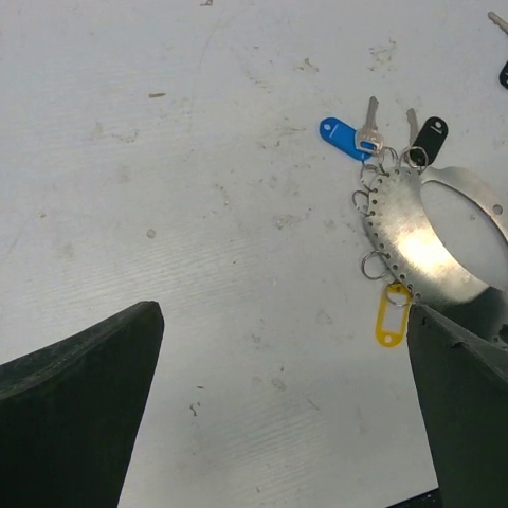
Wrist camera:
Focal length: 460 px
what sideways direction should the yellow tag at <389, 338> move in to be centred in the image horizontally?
left
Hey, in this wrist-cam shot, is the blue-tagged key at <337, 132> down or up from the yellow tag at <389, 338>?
up
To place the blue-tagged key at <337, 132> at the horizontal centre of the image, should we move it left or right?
left
